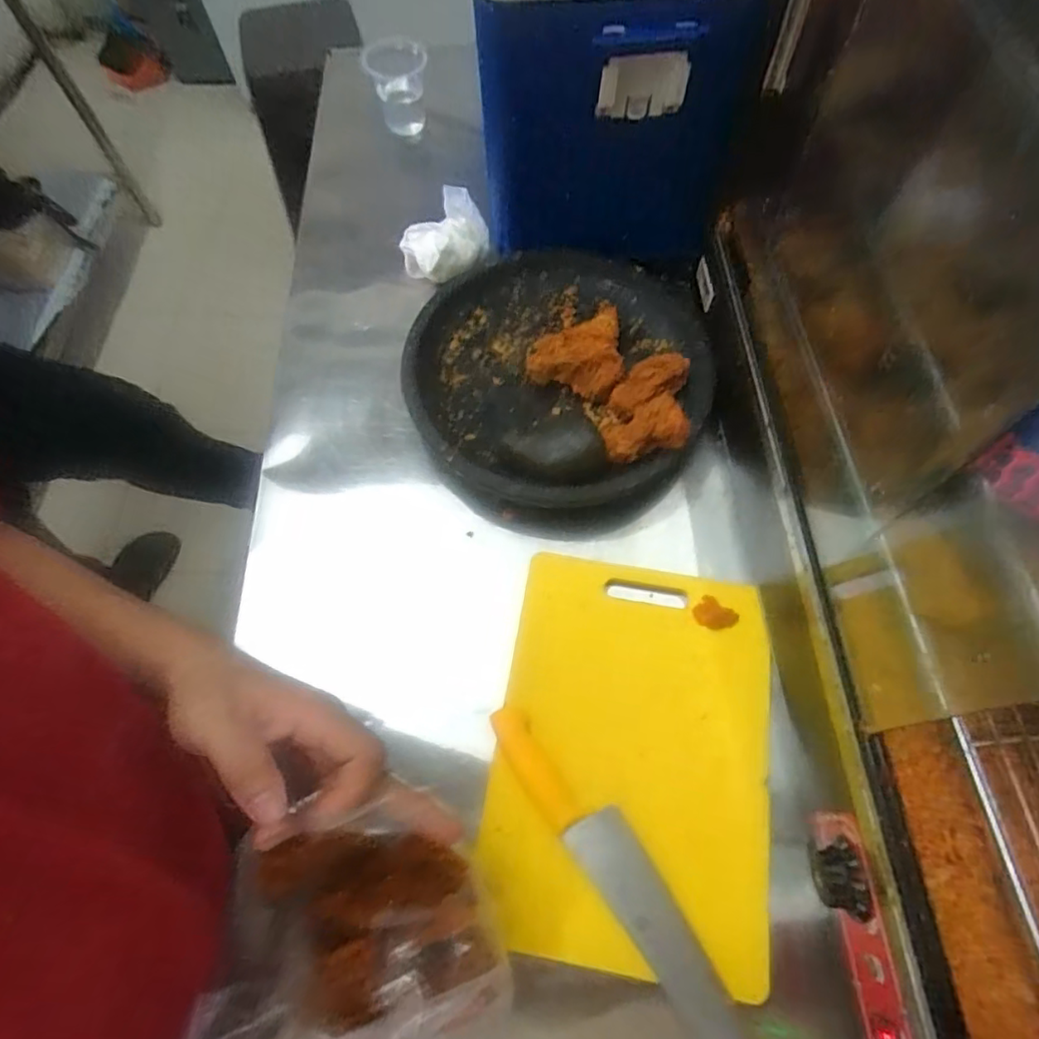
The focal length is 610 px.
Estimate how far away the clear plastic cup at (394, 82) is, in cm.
91.3
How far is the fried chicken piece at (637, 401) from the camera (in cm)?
65.9
